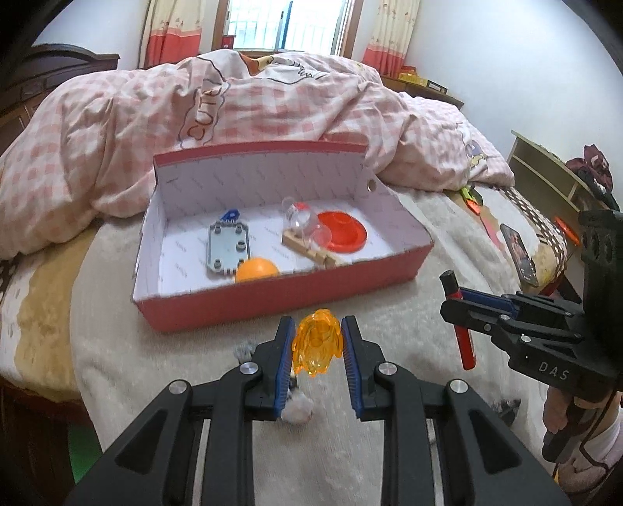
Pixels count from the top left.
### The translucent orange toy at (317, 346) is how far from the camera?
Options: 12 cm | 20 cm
12 cm

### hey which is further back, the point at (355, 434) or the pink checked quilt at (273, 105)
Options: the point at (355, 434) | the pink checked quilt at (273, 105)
the pink checked quilt at (273, 105)

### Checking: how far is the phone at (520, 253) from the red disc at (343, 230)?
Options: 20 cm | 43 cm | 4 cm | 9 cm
43 cm

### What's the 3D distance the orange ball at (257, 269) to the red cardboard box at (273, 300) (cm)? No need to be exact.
3 cm

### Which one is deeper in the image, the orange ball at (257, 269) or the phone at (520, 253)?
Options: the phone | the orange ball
the phone

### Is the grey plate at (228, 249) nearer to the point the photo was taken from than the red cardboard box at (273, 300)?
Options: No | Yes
No

